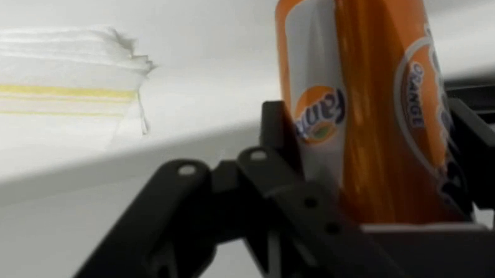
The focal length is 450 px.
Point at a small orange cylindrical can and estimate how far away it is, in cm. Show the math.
Pixel: (367, 62)
Edge pixels: (287, 113), (443, 83)
Size in pixels = sqrt((443 - 287)^2 + (113 - 83)^2) = 159 px
Physical size ≈ 5.1 cm
Distance from the camera = focal length * physical size / size in pixels = 450 * 5.1 / 159 = 14.4 cm
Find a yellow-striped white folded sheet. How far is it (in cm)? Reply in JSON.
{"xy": [7, 106], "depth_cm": 26.0}
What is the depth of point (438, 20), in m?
0.25
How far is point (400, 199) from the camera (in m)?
0.12
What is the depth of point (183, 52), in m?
0.24
